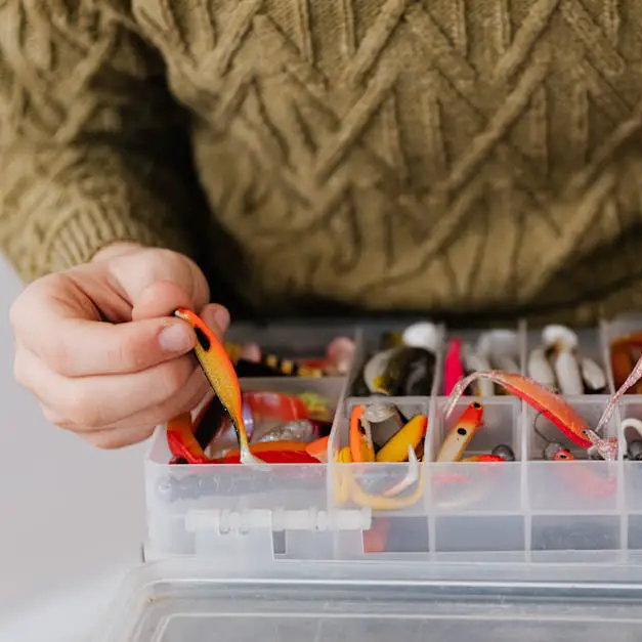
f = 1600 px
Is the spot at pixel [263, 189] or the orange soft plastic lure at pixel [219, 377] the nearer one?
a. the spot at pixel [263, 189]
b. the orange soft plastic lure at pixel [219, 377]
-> b.
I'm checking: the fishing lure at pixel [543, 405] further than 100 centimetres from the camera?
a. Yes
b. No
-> b.
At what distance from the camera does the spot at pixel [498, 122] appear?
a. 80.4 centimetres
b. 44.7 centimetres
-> a.
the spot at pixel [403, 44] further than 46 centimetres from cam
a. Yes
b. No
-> a.
